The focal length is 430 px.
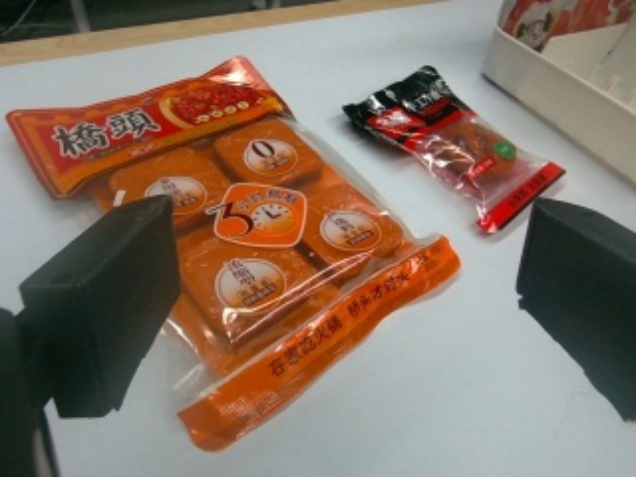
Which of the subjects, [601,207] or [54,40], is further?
[54,40]

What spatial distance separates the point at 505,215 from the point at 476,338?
100 millimetres

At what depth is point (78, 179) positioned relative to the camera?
264 millimetres

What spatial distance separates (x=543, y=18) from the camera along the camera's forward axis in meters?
0.385

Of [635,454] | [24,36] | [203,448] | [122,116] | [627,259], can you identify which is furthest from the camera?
[24,36]

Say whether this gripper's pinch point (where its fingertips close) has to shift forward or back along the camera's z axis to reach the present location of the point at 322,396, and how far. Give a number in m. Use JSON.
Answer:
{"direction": "forward", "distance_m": 0.104}

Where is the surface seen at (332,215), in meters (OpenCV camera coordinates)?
(0.009, -0.014, 0.259)

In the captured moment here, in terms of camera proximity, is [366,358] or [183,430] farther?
[366,358]

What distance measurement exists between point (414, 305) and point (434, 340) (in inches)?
0.94

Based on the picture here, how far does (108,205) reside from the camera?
0.251 metres

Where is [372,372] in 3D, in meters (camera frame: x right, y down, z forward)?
(0.028, 0.070, 0.224)

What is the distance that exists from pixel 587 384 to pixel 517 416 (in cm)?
5.1

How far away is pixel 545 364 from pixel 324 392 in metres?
0.127

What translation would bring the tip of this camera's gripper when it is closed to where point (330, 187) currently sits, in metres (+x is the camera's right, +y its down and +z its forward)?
(0.003, -0.028, 0.170)

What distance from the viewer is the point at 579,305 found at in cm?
8.0

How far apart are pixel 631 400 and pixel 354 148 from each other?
28.7 centimetres

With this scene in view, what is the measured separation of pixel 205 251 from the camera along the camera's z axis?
0.757ft

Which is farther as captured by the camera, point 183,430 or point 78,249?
point 183,430

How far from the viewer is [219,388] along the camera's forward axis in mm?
195

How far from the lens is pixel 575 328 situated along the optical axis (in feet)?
0.270

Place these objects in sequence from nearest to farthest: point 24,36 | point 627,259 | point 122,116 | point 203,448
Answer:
point 627,259 → point 203,448 → point 122,116 → point 24,36

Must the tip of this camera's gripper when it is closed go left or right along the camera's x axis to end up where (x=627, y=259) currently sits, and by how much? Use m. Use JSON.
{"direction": "right", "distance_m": 0.045}

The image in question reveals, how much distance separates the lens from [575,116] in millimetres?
370

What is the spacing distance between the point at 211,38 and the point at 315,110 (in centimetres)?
14.3

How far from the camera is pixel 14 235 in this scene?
246 mm

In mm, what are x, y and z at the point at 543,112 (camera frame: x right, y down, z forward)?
(209, -117, 395)

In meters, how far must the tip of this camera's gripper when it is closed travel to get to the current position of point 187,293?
0.134
